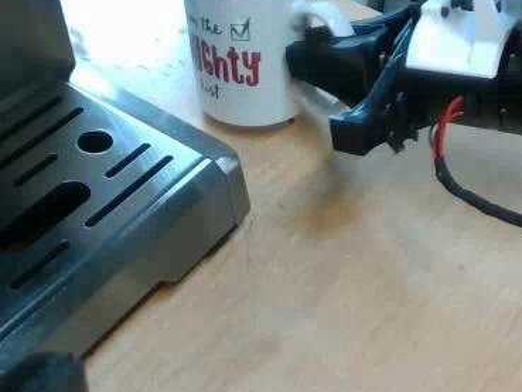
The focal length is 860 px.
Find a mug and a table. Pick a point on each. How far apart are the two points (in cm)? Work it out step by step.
Mug: pixel (244, 33), depth: about 50.4 cm
Table: pixel (402, 321), depth: about 48.0 cm
Offset across the image: about 19.0 cm
Depth offset = 50.4 - 48.0 = 2.4 cm
Total distance = sqrt(offset across the image^2 + depth offset^2) = sqrt(19.0^2 + 2.4^2) = 19.2 cm
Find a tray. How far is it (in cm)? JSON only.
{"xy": [167, 193], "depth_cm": 44.7}
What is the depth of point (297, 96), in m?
0.547
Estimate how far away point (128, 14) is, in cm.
65.3
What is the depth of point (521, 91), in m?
0.415
